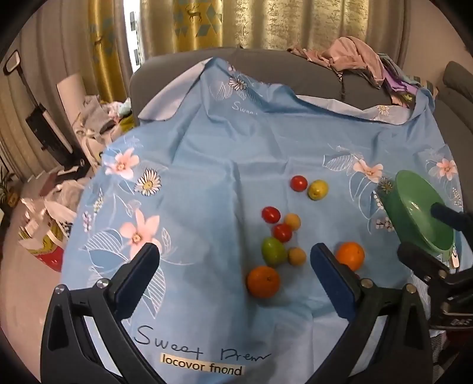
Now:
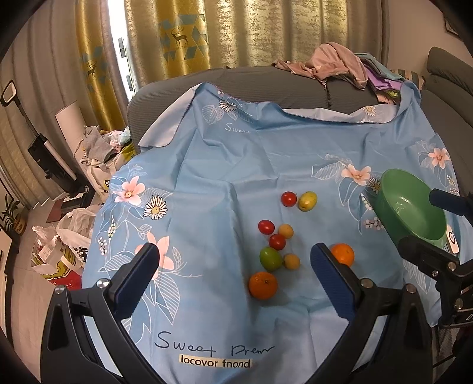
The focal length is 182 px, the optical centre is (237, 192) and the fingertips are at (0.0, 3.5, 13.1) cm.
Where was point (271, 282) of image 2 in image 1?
[273, 279]
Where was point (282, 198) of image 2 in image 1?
[292, 182]
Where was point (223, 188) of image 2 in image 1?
[225, 166]
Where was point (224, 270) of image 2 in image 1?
[219, 260]
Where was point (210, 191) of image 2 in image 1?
[211, 168]
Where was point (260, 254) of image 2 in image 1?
[262, 244]
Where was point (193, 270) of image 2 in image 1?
[183, 257]
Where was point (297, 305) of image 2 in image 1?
[300, 308]
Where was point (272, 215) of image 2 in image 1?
[278, 202]
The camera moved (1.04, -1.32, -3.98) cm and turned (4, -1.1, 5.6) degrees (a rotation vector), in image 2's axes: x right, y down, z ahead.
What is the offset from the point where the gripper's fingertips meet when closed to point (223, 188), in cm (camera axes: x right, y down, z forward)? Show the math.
Match in image 1: (225, 166)
Lens distortion: small
Without the rotation = (225, 166) rotated by (-4, 1.1, -5.6) degrees = (227, 180)
Shift in y = 180 − 188 = -8 px, too small to triangulate
Depth ≈ 36.4 cm
Right of the camera ≈ -2.8 cm
Down from the camera ≈ -1.0 cm
From the fingertips = (right, down, depth) − fingertips = (-2.8, -1.0, 36.4) − (0.0, 3.5, 13.1) = (-2.8, -4.5, 23.3) cm
If I closed now, would that point be between the fingertips? no
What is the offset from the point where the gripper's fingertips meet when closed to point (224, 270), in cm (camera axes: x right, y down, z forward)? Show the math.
Match in image 1: (219, 260)
Lens distortion: small
Without the rotation = (219, 260) rotated by (-4, 1.1, -5.6) degrees = (230, 276)
Shift in x = 230 − 224 = 6 px, too small to triangulate
Depth ≈ 27.1 cm
Right of the camera ≈ -2.0 cm
Down from the camera ≈ 12.4 cm
From the fingertips = (right, down, depth) − fingertips = (-2.0, 12.4, 27.1) − (0.0, 3.5, 13.1) = (-2.0, 8.9, 14.0) cm
If I closed now, would that point be between the fingertips? no
